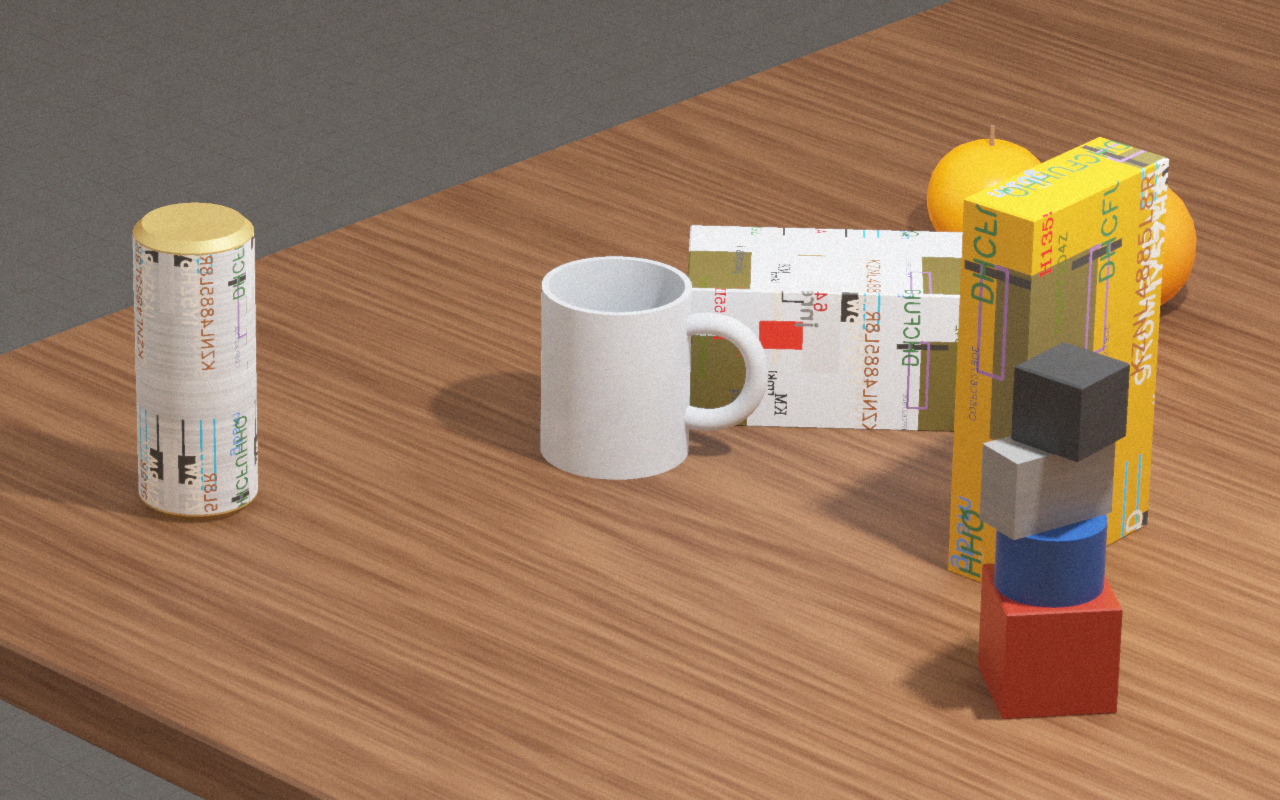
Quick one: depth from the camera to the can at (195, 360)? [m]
2.4
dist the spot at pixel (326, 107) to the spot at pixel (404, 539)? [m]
2.5
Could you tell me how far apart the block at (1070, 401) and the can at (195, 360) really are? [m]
0.4
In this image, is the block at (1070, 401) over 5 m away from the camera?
No.
